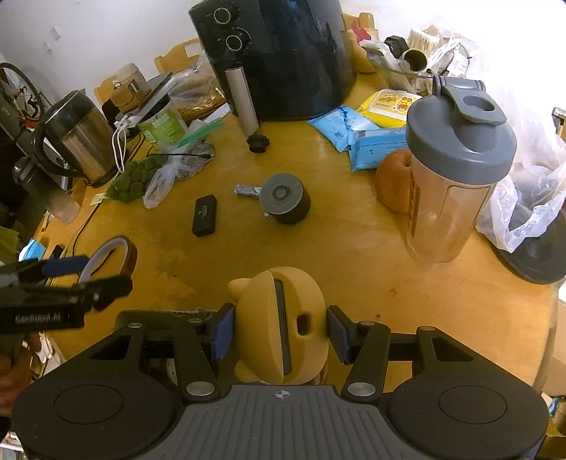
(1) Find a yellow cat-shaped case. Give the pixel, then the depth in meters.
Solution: <282, 320>, 0.117 meters
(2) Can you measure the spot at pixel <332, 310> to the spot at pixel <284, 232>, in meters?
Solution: 0.244
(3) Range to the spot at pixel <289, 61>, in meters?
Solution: 0.396
